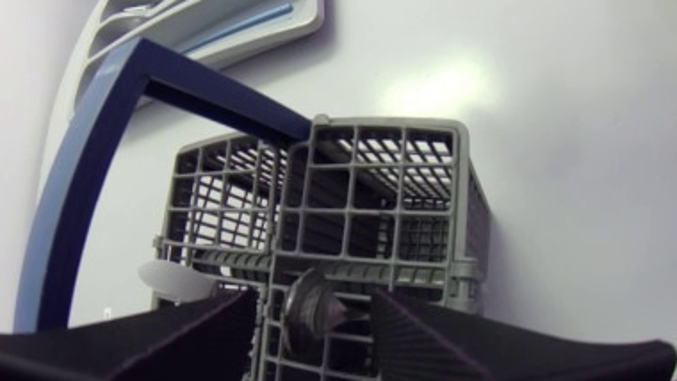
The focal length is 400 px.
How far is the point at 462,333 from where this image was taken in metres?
0.064

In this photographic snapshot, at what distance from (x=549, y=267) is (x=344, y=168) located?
0.478 ft

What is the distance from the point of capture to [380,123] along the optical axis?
150mm

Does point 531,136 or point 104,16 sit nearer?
point 531,136

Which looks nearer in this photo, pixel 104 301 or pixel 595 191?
pixel 595 191

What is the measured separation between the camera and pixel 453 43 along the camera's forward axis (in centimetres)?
28.1

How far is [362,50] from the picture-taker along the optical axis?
316 mm

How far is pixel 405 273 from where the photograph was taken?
0.440 ft

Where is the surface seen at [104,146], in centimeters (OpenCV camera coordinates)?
(-5.5, -1.0, 8.3)

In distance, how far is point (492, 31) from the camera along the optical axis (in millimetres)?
268

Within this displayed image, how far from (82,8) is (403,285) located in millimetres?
963

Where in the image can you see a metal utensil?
(307, 303)

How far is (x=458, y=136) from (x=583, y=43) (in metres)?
0.186

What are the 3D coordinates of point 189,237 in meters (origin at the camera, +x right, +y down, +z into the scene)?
(-0.071, 0.023, 0.184)

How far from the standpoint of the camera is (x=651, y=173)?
0.196 m

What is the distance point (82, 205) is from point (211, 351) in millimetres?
44

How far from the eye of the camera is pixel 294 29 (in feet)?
1.022

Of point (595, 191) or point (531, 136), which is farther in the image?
point (531, 136)
